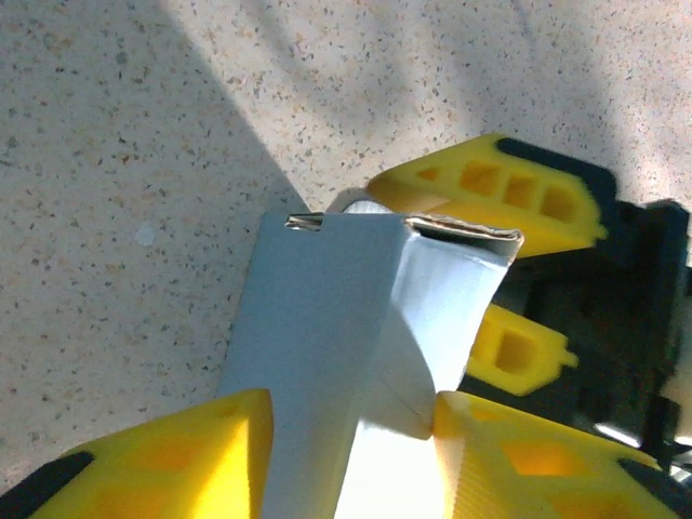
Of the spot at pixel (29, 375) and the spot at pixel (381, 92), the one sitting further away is the spot at pixel (381, 92).
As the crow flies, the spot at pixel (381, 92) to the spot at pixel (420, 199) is 118 millimetres.
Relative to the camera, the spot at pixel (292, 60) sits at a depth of 196 millimetres.
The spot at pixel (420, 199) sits 122 millimetres from the camera.
